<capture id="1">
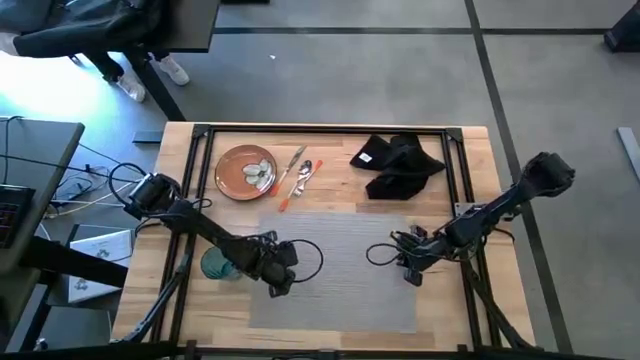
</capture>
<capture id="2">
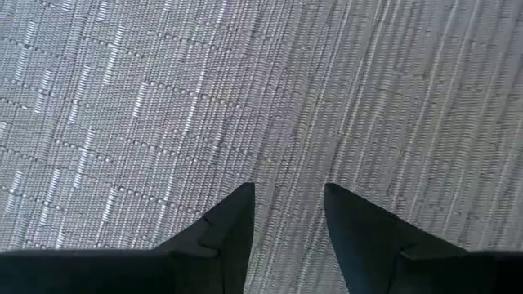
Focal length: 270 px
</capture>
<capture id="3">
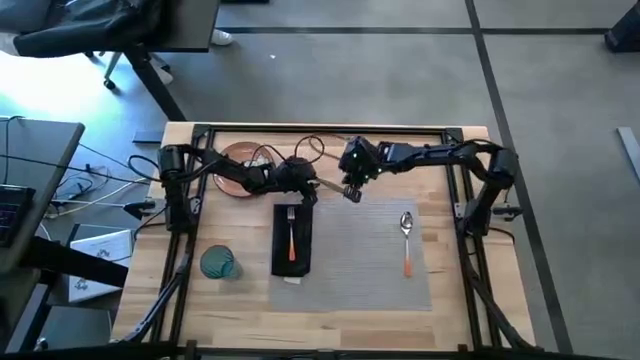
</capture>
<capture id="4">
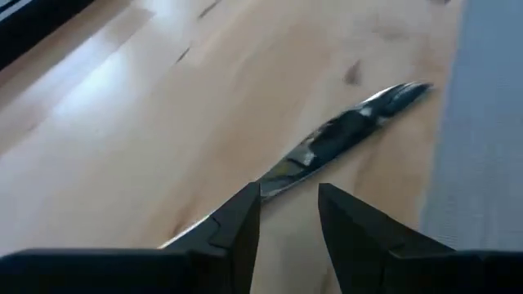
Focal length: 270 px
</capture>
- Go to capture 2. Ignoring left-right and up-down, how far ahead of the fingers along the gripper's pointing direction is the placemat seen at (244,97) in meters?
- roughly 0.037 meters
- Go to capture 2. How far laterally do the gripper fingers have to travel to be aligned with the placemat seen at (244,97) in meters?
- left 0.020 meters
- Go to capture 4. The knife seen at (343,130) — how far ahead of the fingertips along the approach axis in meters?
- roughly 0.033 meters
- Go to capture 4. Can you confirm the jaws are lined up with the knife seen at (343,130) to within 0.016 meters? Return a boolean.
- false
